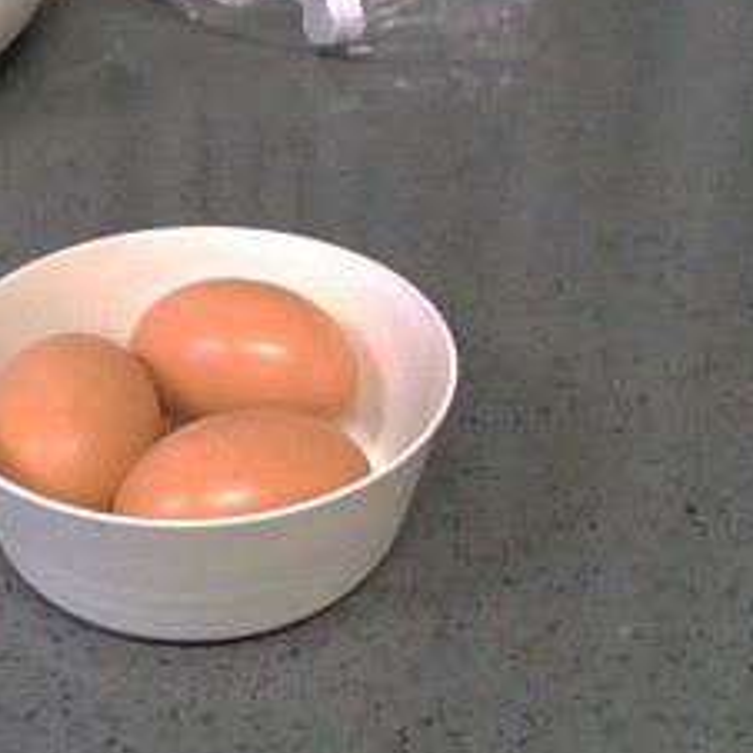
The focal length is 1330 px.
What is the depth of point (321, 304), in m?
0.342
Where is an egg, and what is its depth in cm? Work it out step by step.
Position in the image: (248, 458)
Edge pixels: (123, 481), (353, 443)
Size in the image = √((353 - 123)² + (481 - 443)²) = 233 px
Physical size ≈ 5.0 cm
Distance = focal length · physical size / size in the image = 1330 · 5.0 / 233 = 28.5 cm
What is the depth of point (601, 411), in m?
0.361
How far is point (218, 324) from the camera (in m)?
0.326
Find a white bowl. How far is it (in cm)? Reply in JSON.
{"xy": [138, 574], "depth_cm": 26.5}
